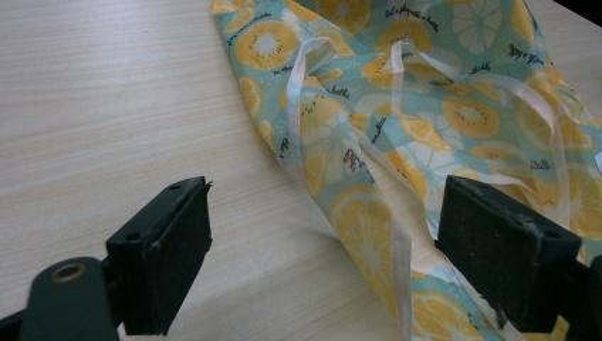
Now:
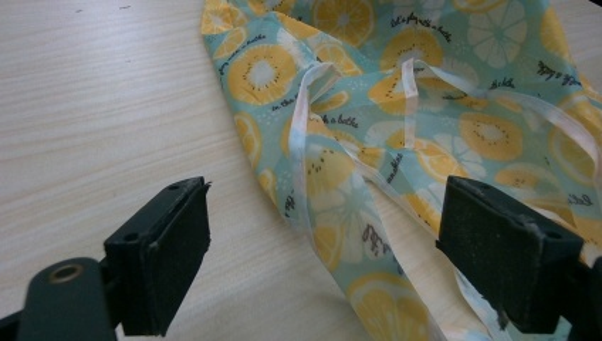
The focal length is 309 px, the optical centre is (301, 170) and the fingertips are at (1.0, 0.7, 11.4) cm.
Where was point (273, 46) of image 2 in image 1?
[278, 23]
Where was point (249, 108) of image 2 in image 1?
[253, 72]
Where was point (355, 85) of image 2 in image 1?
[349, 64]
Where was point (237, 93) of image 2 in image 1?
[244, 59]
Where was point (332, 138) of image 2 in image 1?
[324, 89]
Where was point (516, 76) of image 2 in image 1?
[492, 59]
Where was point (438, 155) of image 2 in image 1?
[418, 121]
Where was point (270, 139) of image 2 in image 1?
[270, 97]
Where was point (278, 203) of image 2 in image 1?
[275, 147]
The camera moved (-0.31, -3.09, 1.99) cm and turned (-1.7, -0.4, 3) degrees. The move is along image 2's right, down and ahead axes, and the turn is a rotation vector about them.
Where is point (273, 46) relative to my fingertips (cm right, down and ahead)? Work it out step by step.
Same point in image 1: (278, 23)
Lens distortion: small
Corrected for the turn = (278, 23) rotated by (1.7, 0.4, -3) degrees = (272, 13)
Shift in y = 13 - 46 = -33 px
Pixels from centre = 13 - 170 = -157 px
Depth = (focal length · move down - pixels from centre · move ahead) / shift = (309 · (-3.09) - (-157) · 1.99) / (-33) = (-954.81 - (-312.43)) / (-33) = -642.38 / (-33) = 19.5 cm
Right of the camera = (x - centre x) · depth / focal length = (273 - 301) · 19.5 / 309 = -1.8 cm
Down from the camera = (y - centre y) · depth / focal length = (46 - 170) · 19.5 / 309 = -7.8 cm
From the fingertips = (right, down, depth) - fingertips = (-1.8, -7.8, 19.5) - (1.0, 0.7, 11.4) = (-2.8, -8.5, 8.1) cm
Between the fingers? no
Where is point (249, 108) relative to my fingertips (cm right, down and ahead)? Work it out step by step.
Same point in image 1: (253, 72)
Lens distortion: small
Corrected for the turn = (253, 72) rotated by (1.7, 0.4, -3) degrees = (249, 65)
Shift in y = 65 - 108 = -43 px
Pixels from centre = 65 - 170 = -105 px
Depth = (focal length · move down - pixels from centre · move ahead) / shift = (309 · (-3.09) - (-105) · 1.99) / (-43) = (-954.81 - (-208.95)) / (-43) = -745.86 / (-43) = 17.3 cm
Right of the camera = (x - centre x) · depth / focal length = (249 - 301) · 17.3 / 309 = -2.9 cm
Down from the camera = (y - centre y) · depth / focal length = (108 - 170) · 17.3 / 309 = -3.5 cm
From the fingertips = (right, down, depth) - fingertips = (-2.9, -3.5, 17.3) - (1.0, 0.7, 11.4) = (-3.9, -4.2, 5.9) cm
Between the fingers? no
